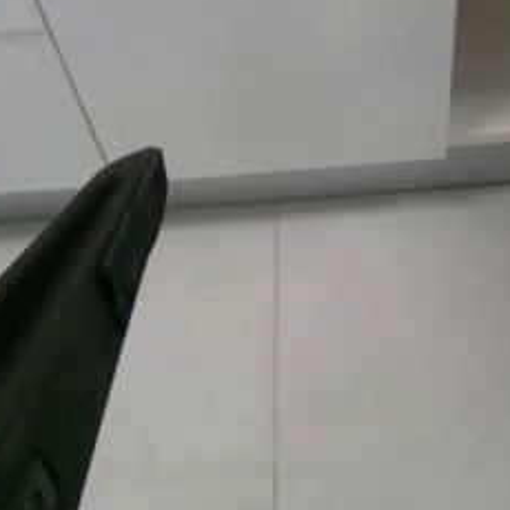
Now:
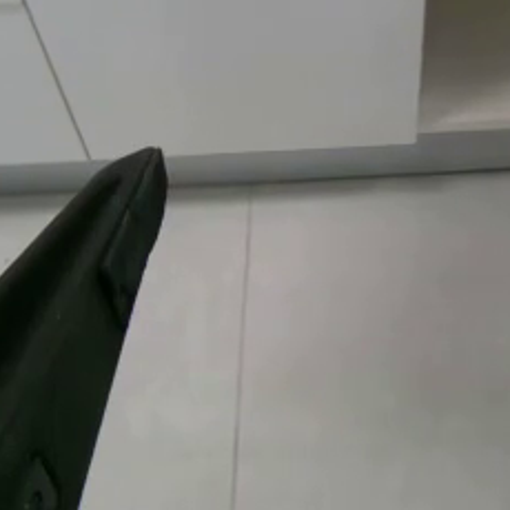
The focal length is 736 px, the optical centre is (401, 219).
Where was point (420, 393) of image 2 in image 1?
[459, 414]
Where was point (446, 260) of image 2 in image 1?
[479, 275]
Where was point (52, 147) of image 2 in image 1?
[74, 172]
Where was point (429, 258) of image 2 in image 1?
[461, 274]
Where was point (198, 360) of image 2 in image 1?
[231, 385]
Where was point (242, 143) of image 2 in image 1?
[269, 162]
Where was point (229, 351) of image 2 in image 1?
[263, 375]
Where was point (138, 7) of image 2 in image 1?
[164, 30]
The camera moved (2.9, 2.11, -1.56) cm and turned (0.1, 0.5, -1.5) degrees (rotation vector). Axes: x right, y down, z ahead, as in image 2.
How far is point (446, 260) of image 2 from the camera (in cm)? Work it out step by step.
Same point in image 1: (479, 275)
Lens distortion: small
Corrected for the turn = (479, 275) rotated by (-0.1, -0.5, 1.5) degrees = (471, 278)
Parallax in x = 471 − 446 = 25 px
Pixels from centre = 471 − 401 = 70 px
Depth = (focal length × move right − pixels from centre × move ahead) ÷ parallax = (736 × 2.9 − 70 × (-1.56)) ÷ 25 = (2134.4 − (-109.2)) ÷ 25 = 2243.6 ÷ 25 = 89.7 cm
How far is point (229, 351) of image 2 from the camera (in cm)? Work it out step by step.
Same point in image 1: (263, 375)
Lens distortion: small
Corrected for the turn = (263, 375) rotated by (-0.1, -0.5, 1.5) degrees = (252, 373)
Parallax in x = 252 − 229 = 23 px
Pixels from centre = 252 − 401 = -149 px
Depth = (focal length × move right − pixels from centre × move ahead) ÷ parallax = (736 × 2.9 − (-149) × (-1.56)) ÷ 23 = (2134.4 − 232.44) ÷ 23 = 1901.96 ÷ 23 = 82.7 cm
